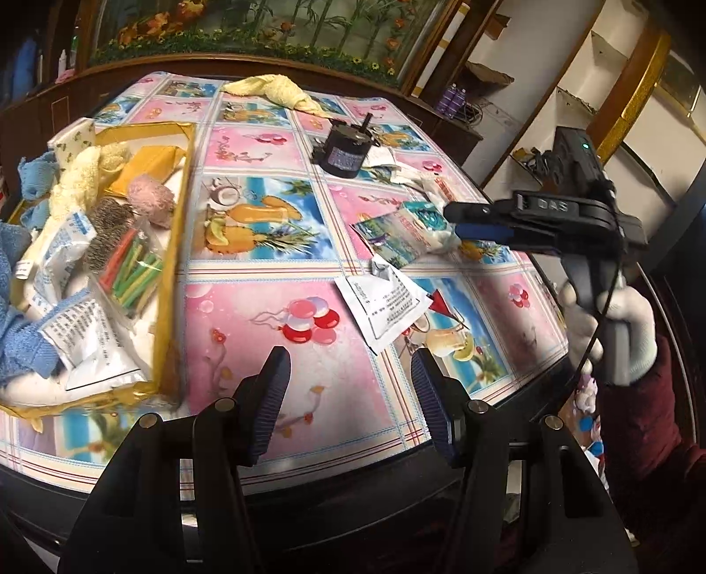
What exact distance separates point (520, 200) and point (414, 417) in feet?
0.553

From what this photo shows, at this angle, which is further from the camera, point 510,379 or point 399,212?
point 399,212

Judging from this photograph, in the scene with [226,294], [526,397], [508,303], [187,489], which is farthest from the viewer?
[508,303]

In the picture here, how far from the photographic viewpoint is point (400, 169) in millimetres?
388

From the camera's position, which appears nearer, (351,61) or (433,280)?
(433,280)

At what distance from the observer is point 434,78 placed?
4.139 ft

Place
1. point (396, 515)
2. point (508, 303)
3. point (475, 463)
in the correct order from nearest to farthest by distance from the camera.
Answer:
point (475, 463) < point (396, 515) < point (508, 303)

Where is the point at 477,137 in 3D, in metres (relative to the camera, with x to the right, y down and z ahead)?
(0.832, -0.988, 1.435)

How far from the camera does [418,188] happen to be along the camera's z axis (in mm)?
391

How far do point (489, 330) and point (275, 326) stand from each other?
215 millimetres

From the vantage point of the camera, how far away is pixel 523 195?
6.00 inches

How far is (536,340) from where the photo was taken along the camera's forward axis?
285mm

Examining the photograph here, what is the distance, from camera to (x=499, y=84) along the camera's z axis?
3.949 ft

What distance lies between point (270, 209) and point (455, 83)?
1687 millimetres

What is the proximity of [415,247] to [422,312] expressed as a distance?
0.295 ft

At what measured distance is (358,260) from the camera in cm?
24.7

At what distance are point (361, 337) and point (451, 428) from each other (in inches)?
5.26

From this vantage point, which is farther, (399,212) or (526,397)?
(399,212)

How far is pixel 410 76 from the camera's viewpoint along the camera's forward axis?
3.830 ft

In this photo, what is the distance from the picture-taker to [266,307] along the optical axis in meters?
0.185

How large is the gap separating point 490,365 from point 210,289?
9.86 inches

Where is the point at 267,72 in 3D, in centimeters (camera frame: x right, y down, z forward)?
(-38.4, -100.8, 92.7)

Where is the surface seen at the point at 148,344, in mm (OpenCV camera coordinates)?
(-123, 34, 131)
